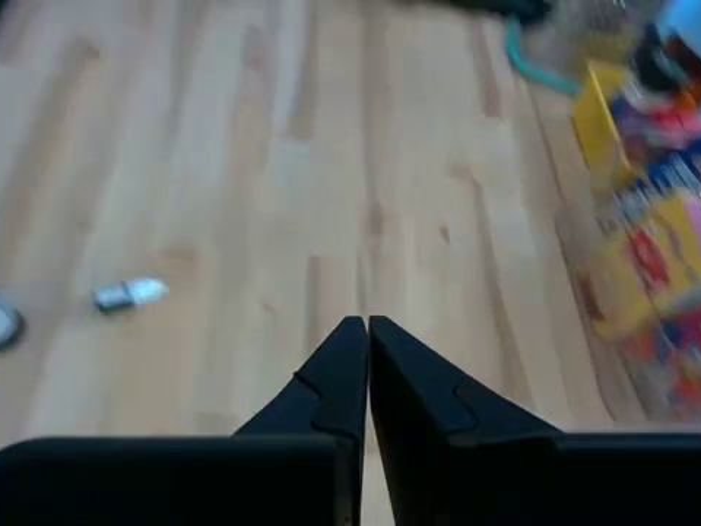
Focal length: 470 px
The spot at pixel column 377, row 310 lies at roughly 39.9 centimeters from the camera.
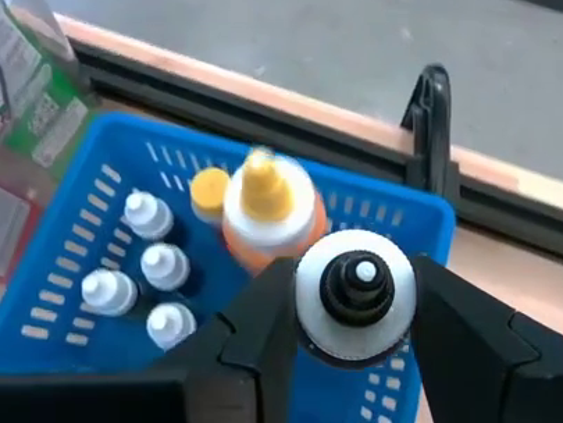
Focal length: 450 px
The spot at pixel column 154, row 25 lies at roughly 132.2 centimeters from the camera.
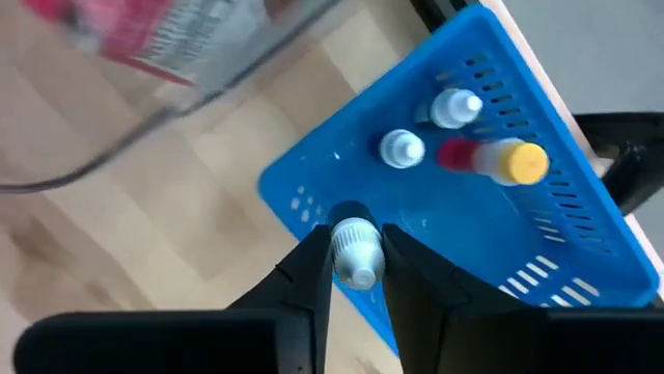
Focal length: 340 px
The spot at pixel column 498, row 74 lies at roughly 14.0 centimeters from the camera.
